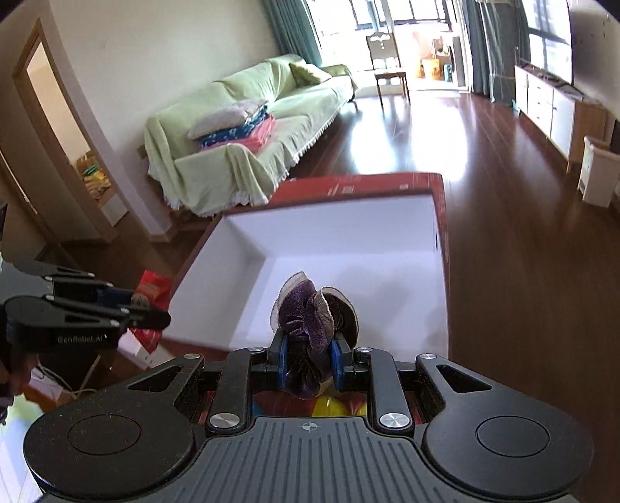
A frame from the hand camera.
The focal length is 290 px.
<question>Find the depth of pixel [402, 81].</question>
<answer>Estimated at 299.2cm.</answer>
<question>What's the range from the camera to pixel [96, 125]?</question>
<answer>The camera is 133.1cm from pixel [96, 125].</answer>
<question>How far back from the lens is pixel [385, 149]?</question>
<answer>217.2cm or so.</answer>
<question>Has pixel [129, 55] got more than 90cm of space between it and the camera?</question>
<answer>Yep.</answer>
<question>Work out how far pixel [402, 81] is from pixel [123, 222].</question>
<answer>Looks like 376.2cm.</answer>
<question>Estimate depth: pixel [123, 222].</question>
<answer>270.8cm from the camera.</answer>
